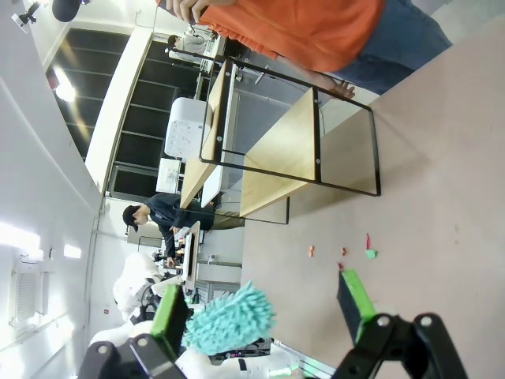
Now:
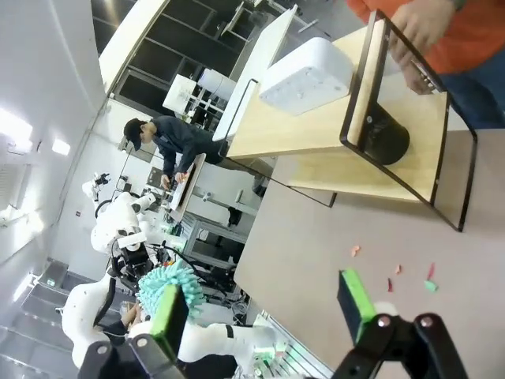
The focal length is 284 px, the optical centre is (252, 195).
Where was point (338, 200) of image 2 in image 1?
[291, 216]
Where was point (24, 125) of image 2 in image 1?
[32, 236]
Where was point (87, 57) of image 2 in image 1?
[72, 162]
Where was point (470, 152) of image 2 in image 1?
[369, 125]
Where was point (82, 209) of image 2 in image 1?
[109, 306]
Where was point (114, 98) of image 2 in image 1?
[110, 195]
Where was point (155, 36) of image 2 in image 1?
[131, 127]
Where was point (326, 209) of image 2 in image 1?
[285, 227]
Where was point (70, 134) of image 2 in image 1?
[78, 238]
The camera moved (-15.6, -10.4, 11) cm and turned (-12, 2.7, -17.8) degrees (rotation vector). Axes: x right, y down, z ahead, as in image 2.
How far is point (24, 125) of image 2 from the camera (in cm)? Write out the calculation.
In image 1: (32, 236)
Lens distortion: too large to triangulate
Estimated depth ≈ 206.3 cm
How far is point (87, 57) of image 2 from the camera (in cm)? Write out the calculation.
In image 1: (72, 162)
Lens distortion: too large to triangulate
Estimated depth ≈ 289.8 cm
